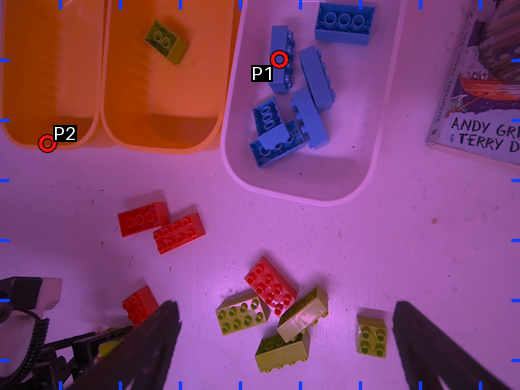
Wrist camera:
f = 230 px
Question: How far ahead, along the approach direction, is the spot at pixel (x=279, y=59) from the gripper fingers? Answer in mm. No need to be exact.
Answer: 242

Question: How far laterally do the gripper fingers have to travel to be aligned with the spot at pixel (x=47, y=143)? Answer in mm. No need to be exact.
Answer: 313 left

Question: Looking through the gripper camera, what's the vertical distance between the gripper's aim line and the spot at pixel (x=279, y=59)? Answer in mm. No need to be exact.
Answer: 85 up

